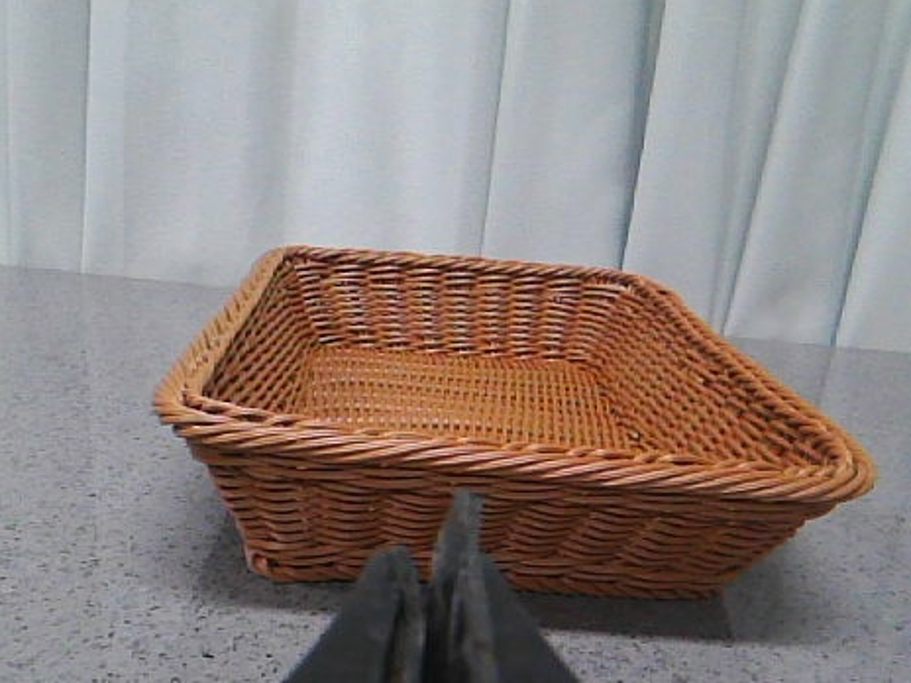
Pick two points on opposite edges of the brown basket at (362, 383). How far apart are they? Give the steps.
Real size ≈ 24.0 cm
Opposite edges: (157, 407), (851, 438)
Size in the image = √((851 − 157)² + (438 − 407)²) = 695 px
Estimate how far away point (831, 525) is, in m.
0.440
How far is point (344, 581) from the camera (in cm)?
34.1
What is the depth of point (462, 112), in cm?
74.0
